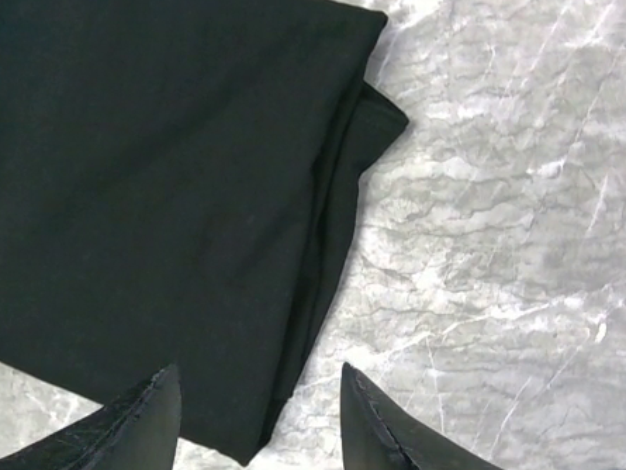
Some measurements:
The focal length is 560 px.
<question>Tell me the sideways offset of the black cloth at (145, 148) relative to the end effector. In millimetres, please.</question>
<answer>left by 67</answer>
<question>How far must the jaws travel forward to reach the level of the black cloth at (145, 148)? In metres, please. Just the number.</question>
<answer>0.175</answer>
